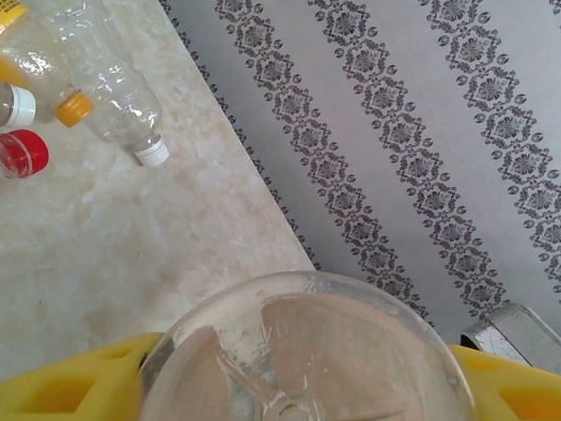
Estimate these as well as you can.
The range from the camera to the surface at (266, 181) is 73.4 cm.
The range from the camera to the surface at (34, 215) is 33.0 cm.
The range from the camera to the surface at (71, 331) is 31.8 cm.
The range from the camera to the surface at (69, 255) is 34.2 cm.
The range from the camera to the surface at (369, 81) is 61.4 cm.
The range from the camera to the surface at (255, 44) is 65.3 cm.
